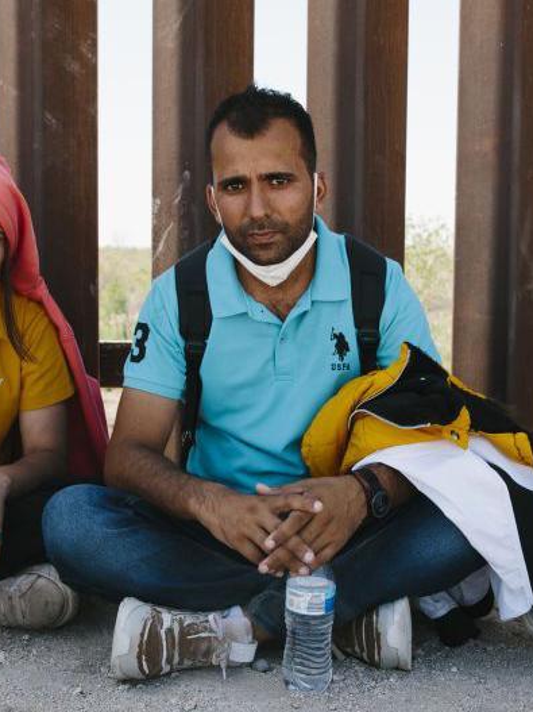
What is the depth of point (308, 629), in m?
2.287
